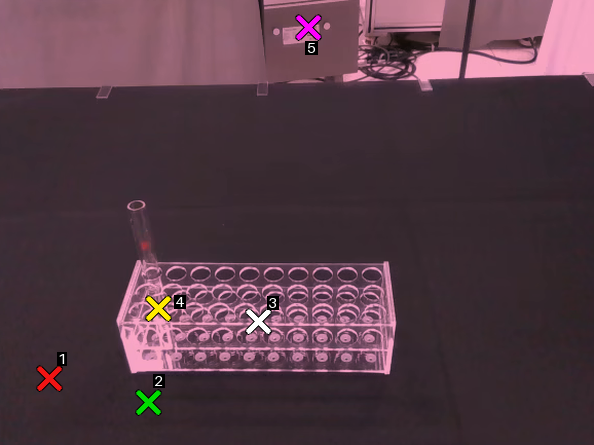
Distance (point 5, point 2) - 1838mm
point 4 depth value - 633mm
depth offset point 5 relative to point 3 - 1580mm
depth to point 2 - 585mm
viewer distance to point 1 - 608mm
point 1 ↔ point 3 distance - 206mm
